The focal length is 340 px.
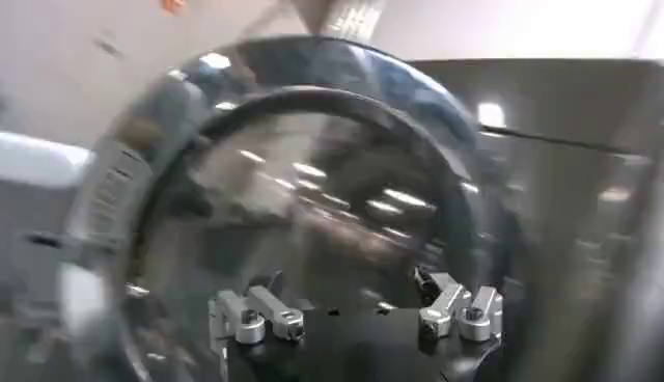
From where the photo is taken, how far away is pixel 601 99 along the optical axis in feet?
1.578

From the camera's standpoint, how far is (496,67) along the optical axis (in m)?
0.585

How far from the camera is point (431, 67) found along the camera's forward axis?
0.663 meters
